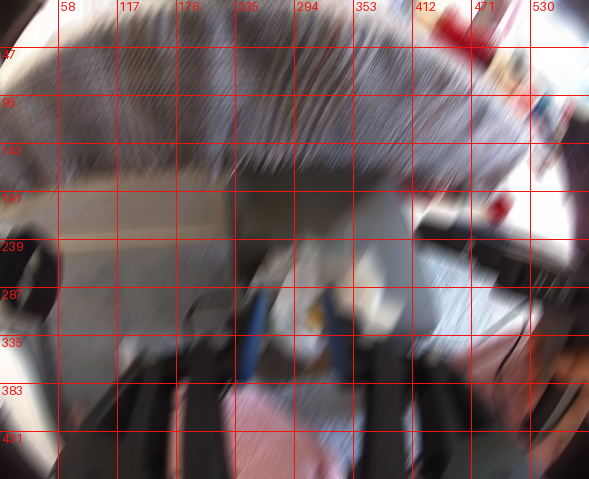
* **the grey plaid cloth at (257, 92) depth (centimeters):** 12.7
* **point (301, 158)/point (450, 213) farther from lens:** point (450, 213)
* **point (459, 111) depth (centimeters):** 14.9
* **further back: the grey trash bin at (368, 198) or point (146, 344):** point (146, 344)
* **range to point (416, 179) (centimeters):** 26.0
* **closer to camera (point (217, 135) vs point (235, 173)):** point (217, 135)
